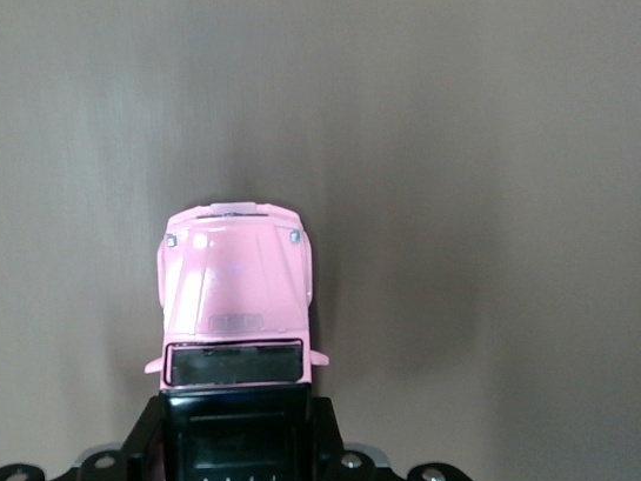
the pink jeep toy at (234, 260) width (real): 4.8 cm
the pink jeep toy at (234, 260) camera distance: 14.1 cm
